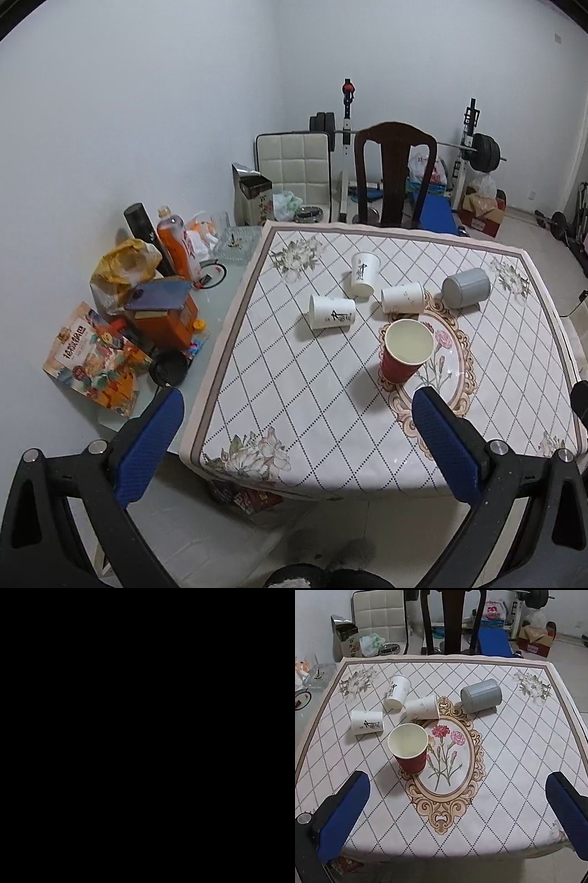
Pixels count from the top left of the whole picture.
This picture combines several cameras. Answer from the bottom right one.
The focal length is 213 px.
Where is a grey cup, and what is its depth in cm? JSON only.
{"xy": [481, 695], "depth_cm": 60.1}
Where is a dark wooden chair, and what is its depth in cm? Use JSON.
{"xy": [453, 611], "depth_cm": 128.0}
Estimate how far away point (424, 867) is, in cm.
88.4
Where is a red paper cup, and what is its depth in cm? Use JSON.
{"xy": [411, 749], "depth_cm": 44.3}
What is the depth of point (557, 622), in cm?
246.8
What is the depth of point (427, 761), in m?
0.531
